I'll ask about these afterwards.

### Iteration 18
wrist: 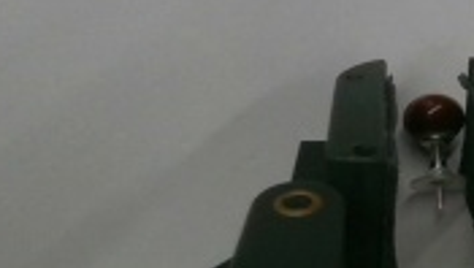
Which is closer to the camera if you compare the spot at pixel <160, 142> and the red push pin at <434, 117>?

The red push pin at <434, 117>, by the look of it.

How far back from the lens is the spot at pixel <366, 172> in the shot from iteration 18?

Depth: 7 cm.


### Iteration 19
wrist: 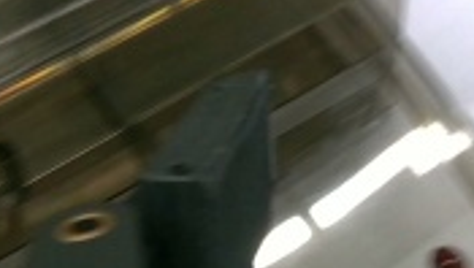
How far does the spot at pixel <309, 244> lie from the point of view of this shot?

Looks like 20 cm.

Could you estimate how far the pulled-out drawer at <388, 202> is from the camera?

Looks like 20 cm.

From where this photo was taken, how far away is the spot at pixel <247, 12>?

Depth: 13 cm.


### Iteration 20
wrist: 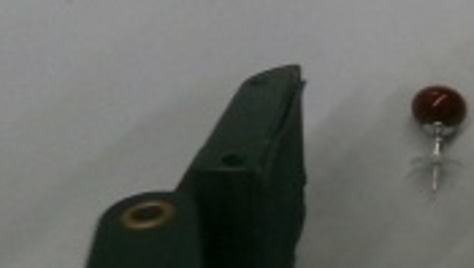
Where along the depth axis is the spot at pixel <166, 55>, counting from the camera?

Maybe 13 cm.


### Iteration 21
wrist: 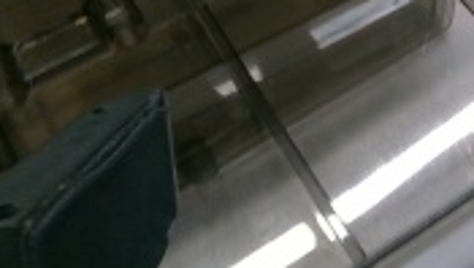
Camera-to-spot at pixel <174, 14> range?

About 14 cm.


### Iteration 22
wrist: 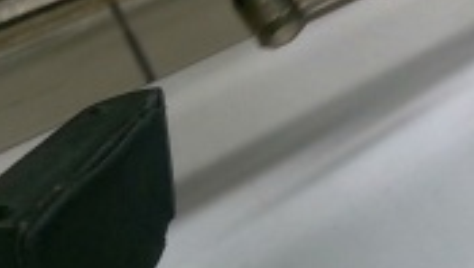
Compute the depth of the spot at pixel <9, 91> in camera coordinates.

Its depth is about 11 cm.

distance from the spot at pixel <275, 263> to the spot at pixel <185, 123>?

Around 4 cm, point to point.

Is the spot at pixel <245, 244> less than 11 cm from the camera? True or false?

False

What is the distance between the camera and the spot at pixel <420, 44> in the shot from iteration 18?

Looks like 12 cm.

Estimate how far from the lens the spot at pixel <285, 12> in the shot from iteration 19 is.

Depth: 14 cm.

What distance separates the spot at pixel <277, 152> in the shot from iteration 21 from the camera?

20 cm from the camera.

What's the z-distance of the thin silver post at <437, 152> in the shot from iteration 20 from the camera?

It's about 12 cm away.

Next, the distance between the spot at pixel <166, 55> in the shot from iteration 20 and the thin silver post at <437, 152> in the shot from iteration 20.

Straight line: 6 cm.

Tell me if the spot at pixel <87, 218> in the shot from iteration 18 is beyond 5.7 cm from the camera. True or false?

True

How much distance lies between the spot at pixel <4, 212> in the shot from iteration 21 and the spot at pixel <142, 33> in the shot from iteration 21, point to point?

roughly 6 cm

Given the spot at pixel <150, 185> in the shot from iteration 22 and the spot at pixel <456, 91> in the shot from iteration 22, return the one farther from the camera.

Farther: the spot at pixel <456, 91> in the shot from iteration 22

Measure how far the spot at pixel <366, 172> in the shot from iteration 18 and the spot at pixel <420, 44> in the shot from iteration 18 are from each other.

Around 6 cm, point to point.

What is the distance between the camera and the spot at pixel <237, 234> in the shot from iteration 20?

7 cm, roughly.

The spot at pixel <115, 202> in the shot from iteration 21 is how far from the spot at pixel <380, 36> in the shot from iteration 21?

Around 15 cm, point to point.

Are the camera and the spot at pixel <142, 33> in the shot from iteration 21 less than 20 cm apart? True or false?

True

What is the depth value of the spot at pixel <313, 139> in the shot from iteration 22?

The spot at pixel <313, 139> in the shot from iteration 22 sits about 15 cm away.

